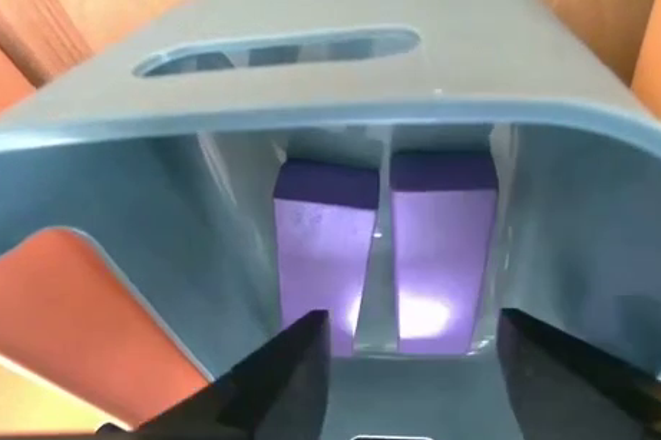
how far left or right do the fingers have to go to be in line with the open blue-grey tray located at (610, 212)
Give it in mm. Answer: 28 mm to the right.
